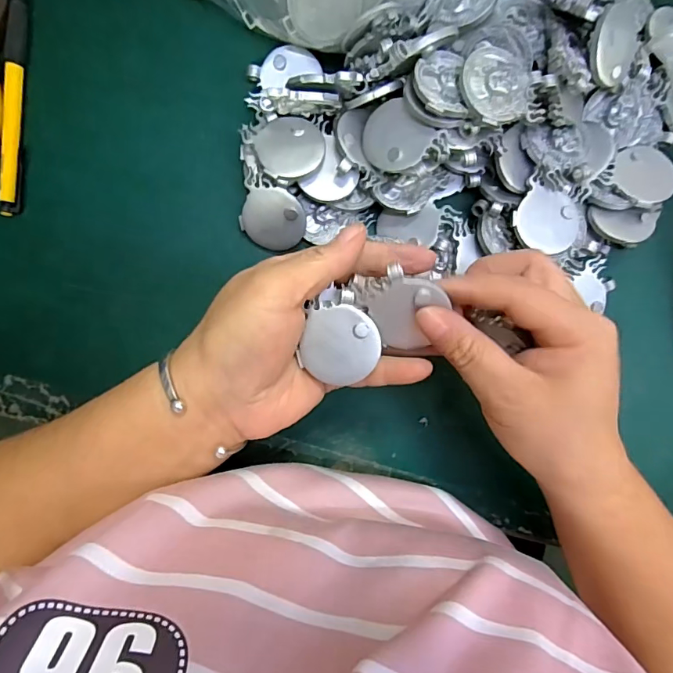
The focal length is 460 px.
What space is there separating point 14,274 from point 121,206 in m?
0.076

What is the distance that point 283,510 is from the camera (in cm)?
22.5

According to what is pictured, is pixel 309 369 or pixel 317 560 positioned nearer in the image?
pixel 317 560

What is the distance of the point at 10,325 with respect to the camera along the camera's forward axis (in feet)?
0.934

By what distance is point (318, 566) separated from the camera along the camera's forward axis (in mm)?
197

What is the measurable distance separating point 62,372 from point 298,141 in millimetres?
205

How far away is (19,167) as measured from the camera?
0.280m

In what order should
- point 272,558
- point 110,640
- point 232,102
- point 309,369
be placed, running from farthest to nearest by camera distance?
point 232,102
point 309,369
point 272,558
point 110,640

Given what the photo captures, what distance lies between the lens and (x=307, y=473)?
249 mm

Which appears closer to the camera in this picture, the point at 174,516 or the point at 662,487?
the point at 174,516

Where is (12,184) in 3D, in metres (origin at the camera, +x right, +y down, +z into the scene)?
(-0.197, -0.093, 0.280)

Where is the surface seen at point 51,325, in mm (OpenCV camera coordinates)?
(-179, -7, 288)

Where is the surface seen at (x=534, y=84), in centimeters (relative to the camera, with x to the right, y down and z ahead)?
(10.6, -13.5, 24.6)

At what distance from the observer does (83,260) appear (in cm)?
28.7

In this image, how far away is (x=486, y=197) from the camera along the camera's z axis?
28.6 cm

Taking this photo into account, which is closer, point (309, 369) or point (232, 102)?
point (309, 369)

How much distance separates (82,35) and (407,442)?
1.069 feet

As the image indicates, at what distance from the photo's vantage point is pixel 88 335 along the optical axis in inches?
11.38

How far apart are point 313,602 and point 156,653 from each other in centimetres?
6.2

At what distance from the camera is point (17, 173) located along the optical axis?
280mm

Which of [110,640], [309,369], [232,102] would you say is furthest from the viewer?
[232,102]

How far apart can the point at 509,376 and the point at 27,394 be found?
0.285 meters

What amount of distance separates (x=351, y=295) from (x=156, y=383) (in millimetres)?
97
